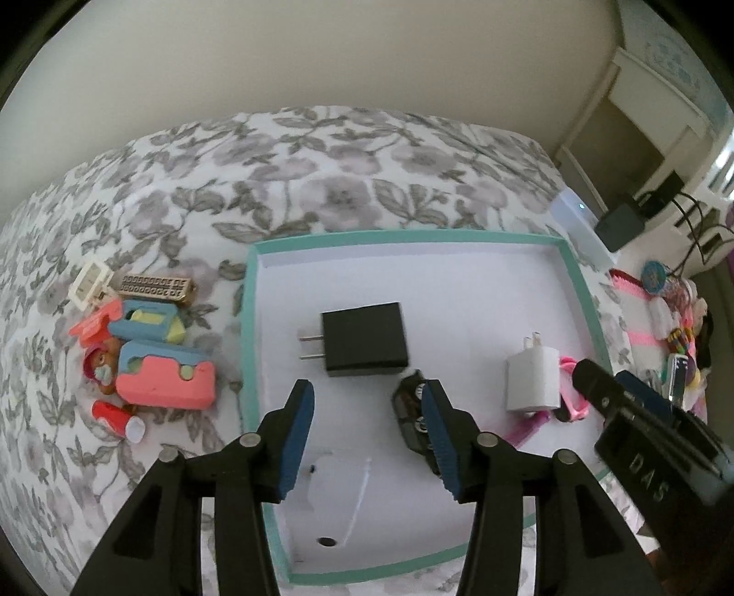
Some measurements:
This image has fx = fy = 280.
### How far from the camera would you say the spot at 559,440 is, in cm?
18.2 centimeters

### how much further is the spot at 547,146 than the spot at 536,222 from the cam
Use cm.
13.0 centimeters

### Say the depth of the spot at 406,239. Use cm.
21.3 centimeters

### Can you tell if the spot at 445,108 is closer to the camera than the spot at 163,245? True or false?
false

### I'd like the distance from the camera to the spot at 337,262. Use cm.
21.8 centimeters

### What is the distance between the spot at 559,440 and the spot at 406,239, measured point to point, in cm?
21.6 centimeters

### what's the real distance the spot at 337,262 to the spot at 163,245
Use cm.
17.0 centimeters

